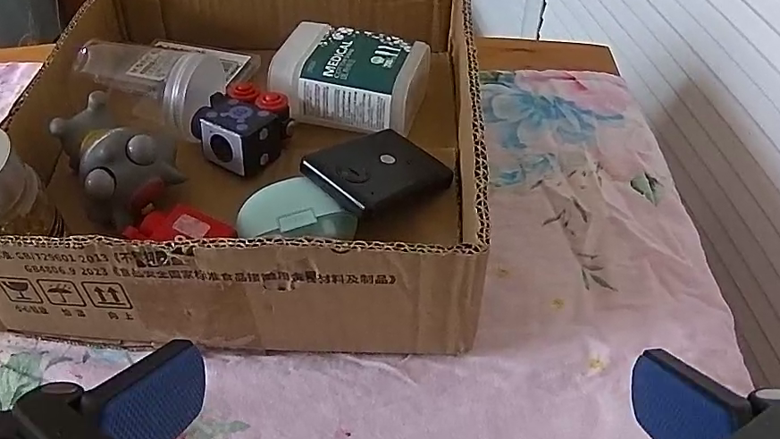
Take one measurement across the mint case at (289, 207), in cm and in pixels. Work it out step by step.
Physical size ≈ 5.1 cm
Edges: (241, 207), (343, 208)
Size in pixels = sqrt((343 - 241)^2 + (208 - 207)^2) = 102 px
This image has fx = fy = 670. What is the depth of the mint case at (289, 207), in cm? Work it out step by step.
Distance from the camera = focal length * physical size / size in pixels = 670 * 5.1 / 102 = 33.5 cm
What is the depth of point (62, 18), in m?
1.128
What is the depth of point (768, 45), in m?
0.442
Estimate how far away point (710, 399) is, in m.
0.101
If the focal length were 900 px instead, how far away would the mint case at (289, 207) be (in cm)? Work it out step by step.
Distance from the camera = focal length * physical size / size in pixels = 900 * 5.1 / 102 = 45.0 cm
